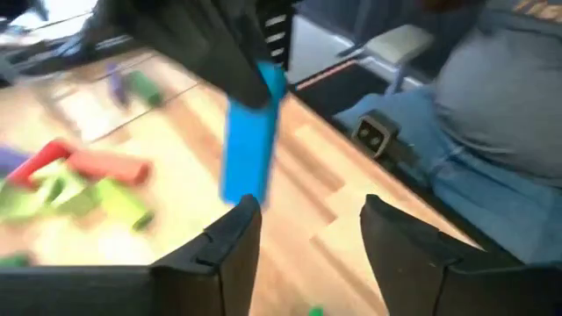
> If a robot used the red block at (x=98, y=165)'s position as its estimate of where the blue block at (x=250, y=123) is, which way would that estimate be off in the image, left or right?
Left.
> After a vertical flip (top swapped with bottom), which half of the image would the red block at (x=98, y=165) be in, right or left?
Left.
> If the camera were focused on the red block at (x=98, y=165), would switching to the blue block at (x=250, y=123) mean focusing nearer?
Yes.
